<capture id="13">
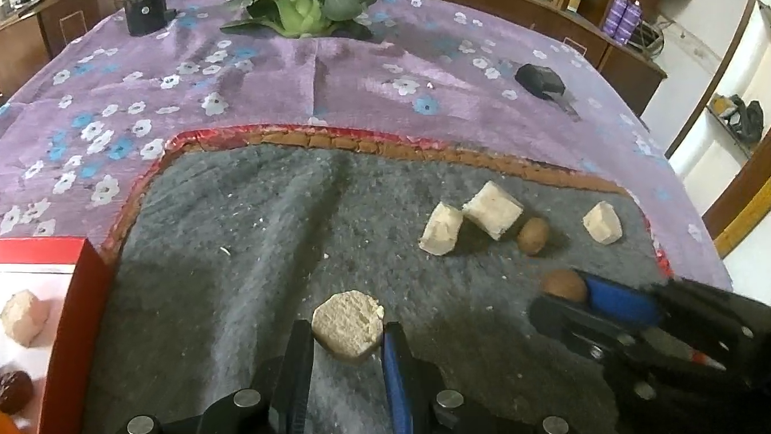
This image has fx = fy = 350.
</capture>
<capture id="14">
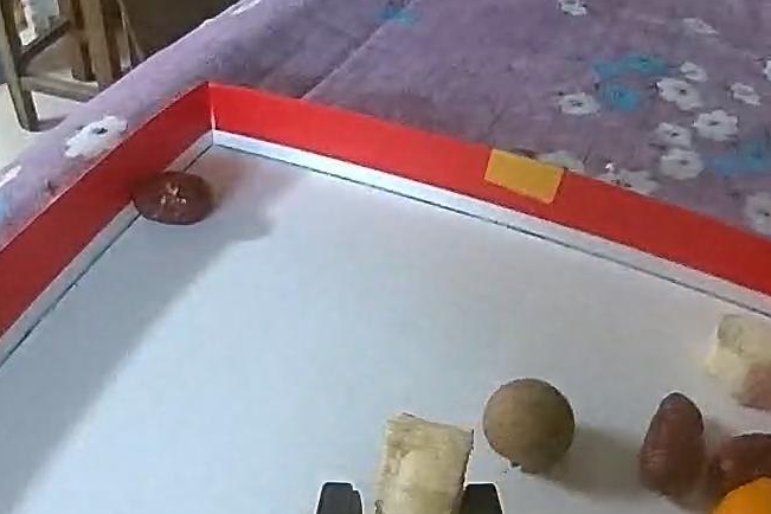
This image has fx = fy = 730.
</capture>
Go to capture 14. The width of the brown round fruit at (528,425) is 1 inch.
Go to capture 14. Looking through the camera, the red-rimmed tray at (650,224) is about 9 inches away.
